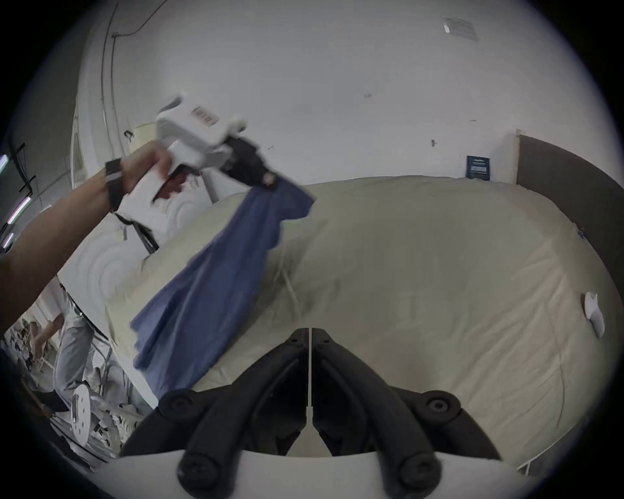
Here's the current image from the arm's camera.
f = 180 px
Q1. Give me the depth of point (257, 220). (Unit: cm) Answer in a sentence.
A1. It's 30.4 centimetres away.

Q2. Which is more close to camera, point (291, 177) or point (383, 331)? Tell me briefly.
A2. Point (383, 331), it seems.

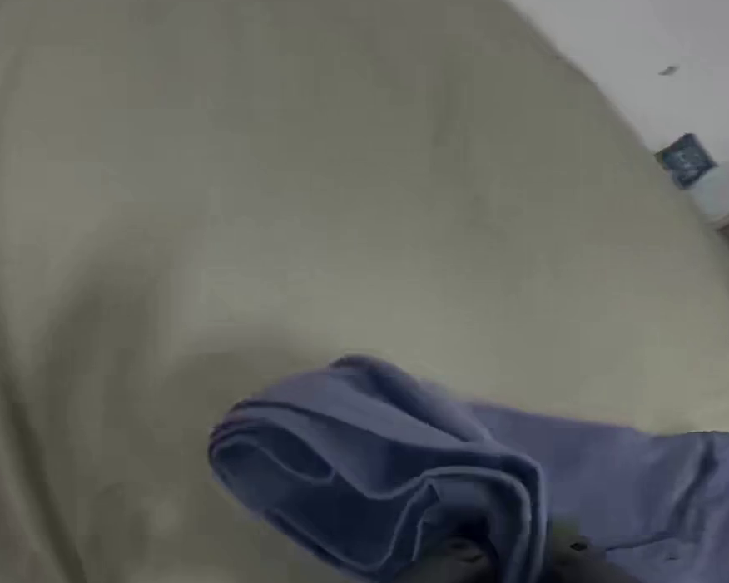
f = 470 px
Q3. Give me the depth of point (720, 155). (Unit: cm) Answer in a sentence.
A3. It's 112.5 centimetres away.

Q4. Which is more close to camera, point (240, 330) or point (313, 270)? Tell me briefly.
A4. Point (240, 330), it seems.

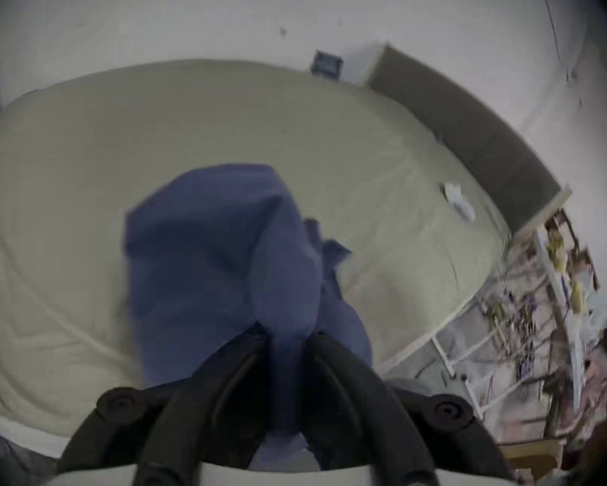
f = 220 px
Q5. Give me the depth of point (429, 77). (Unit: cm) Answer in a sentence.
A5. It's 69.7 centimetres away.

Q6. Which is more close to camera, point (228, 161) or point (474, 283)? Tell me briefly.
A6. Point (228, 161), it seems.

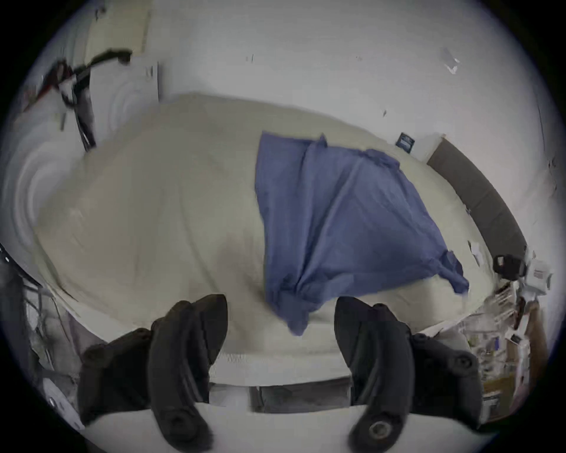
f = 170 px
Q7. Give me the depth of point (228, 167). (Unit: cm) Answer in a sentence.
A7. It's 32.9 centimetres away.

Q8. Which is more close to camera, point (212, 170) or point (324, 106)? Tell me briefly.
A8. Point (212, 170), it seems.

